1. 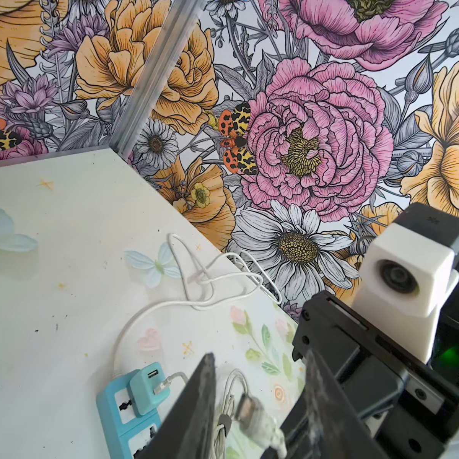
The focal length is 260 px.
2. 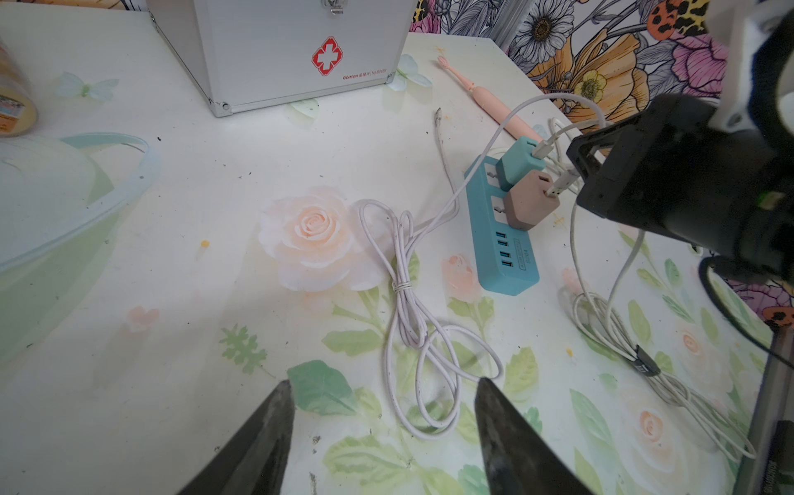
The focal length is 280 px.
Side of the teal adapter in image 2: right.
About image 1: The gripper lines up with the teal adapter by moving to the left.
